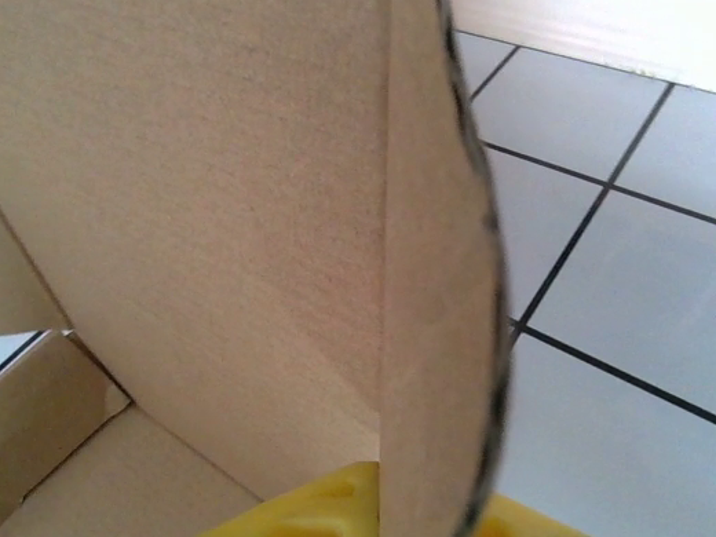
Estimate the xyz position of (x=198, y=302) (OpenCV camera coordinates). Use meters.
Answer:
(-0.036, 0.008, 0.122)

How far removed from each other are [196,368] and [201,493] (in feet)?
0.251

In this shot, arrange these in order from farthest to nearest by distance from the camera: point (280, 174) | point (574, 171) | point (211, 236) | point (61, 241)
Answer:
point (574, 171), point (61, 241), point (211, 236), point (280, 174)

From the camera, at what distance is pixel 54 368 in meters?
0.207

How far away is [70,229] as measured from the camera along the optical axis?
145 mm

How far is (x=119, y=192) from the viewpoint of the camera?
0.114 metres

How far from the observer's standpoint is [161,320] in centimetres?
14.6

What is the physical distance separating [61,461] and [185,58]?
0.200m

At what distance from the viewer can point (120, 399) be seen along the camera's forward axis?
22.8 centimetres

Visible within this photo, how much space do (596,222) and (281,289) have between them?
0.712 ft

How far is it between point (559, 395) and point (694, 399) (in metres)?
0.051

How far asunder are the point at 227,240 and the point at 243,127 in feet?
0.086

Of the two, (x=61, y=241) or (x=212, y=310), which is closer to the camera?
(x=212, y=310)

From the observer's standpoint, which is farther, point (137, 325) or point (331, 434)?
point (137, 325)

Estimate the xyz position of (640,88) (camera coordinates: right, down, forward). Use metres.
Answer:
(0.168, -0.107, 0.322)

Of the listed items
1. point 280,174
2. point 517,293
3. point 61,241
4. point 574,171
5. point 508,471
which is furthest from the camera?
point 574,171

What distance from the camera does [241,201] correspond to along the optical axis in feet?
0.289

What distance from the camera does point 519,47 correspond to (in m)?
0.369

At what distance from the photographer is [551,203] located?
10.96 inches

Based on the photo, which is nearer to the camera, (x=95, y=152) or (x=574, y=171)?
(x=95, y=152)

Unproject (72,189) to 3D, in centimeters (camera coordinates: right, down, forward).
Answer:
(-6.6, -1.8, 12.8)

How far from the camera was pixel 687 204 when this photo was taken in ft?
0.866

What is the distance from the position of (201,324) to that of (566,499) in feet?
0.478
